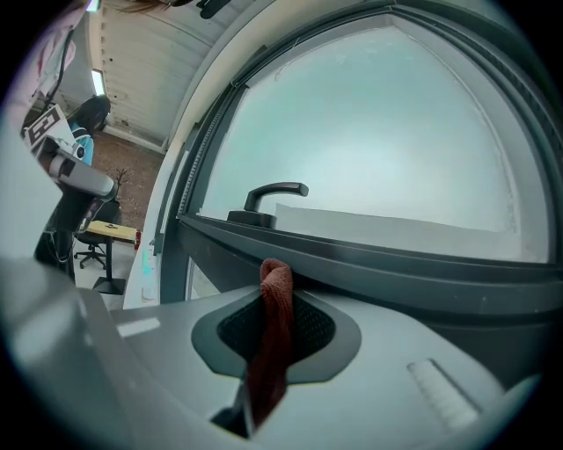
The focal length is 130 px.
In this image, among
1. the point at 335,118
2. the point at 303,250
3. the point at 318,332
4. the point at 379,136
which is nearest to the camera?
the point at 318,332

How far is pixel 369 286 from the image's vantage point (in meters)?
0.062

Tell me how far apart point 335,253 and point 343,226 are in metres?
0.070

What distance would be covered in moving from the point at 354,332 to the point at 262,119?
0.476m

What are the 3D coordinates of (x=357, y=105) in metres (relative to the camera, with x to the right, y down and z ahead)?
(0.129, -0.195, 0.166)

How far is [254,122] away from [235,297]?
485 millimetres

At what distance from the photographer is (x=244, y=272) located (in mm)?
143

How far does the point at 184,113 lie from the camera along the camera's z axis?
1.441m

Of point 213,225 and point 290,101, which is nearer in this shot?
point 213,225

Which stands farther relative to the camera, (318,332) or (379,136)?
(379,136)

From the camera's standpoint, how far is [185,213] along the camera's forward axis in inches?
17.55

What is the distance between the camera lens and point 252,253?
125 millimetres

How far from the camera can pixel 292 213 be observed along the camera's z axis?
20.5 cm

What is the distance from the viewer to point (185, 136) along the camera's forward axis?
6.640 ft

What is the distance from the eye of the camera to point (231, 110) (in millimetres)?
526

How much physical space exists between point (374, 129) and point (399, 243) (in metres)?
0.159

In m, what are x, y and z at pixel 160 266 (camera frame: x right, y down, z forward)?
(-0.507, 0.195, 0.426)
